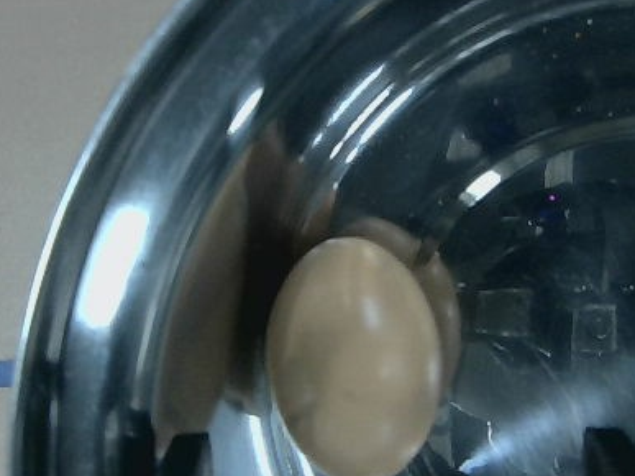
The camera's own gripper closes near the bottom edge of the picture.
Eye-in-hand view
Query: Horizontal and vertical move so the jaws point at the egg near (353, 355)?
Result: 0.8 centimeters left / 1.7 centimeters up
Query: How far ahead along the tool axis is the egg near (353, 355) from the TCP?
A) 4.7 centimeters
B) 22.1 centimeters
C) 2.2 centimeters
D) 10.2 centimeters
Result: C
